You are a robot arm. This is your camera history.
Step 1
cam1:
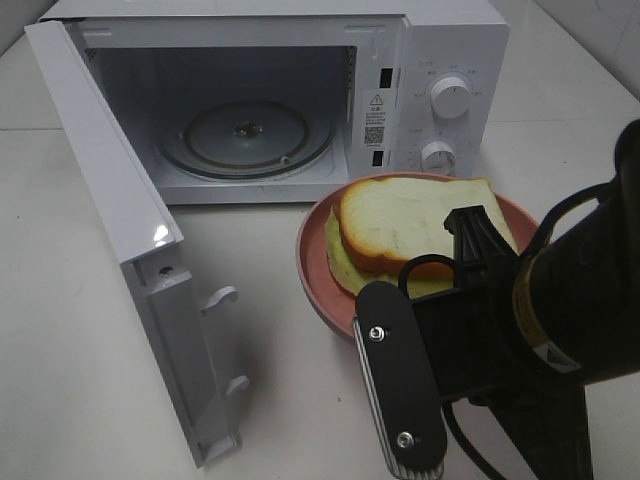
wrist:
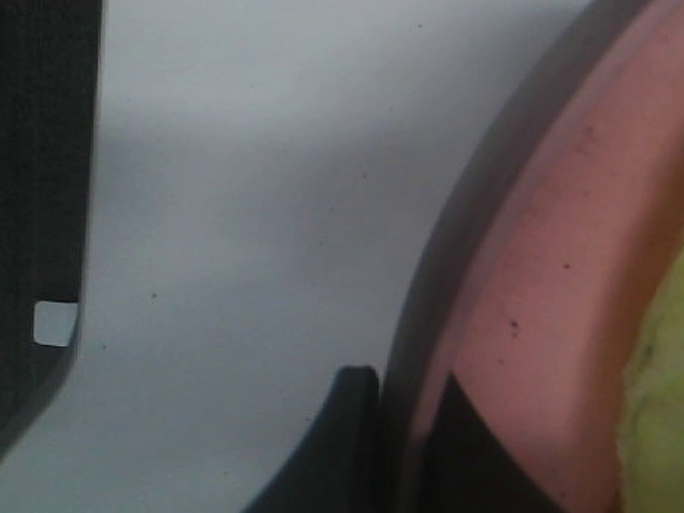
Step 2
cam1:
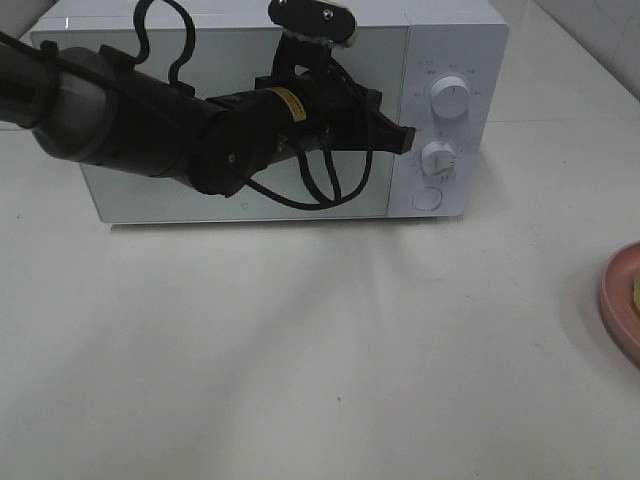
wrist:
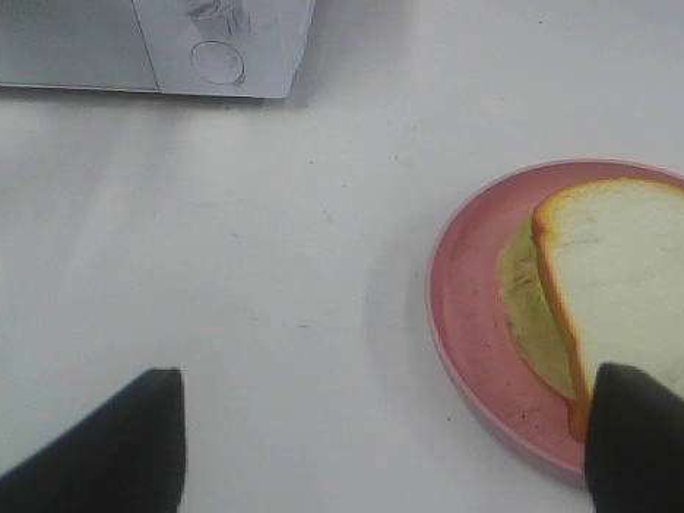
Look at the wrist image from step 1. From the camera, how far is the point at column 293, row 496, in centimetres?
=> 8 cm
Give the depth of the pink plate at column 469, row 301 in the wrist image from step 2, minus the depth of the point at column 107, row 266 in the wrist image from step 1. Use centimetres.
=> 19 cm
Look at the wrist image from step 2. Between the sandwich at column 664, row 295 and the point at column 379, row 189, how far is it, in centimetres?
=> 19 cm
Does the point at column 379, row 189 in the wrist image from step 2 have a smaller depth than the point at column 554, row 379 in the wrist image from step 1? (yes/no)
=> no
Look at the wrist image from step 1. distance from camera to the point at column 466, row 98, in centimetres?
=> 24 cm
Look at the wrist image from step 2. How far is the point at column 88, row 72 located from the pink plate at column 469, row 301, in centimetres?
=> 31 cm
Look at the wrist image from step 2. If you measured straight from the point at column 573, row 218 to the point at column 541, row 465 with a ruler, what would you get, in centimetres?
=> 13 cm
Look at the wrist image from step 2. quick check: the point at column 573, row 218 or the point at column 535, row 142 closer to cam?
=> the point at column 573, row 218
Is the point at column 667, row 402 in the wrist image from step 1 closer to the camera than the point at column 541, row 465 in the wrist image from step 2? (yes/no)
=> yes
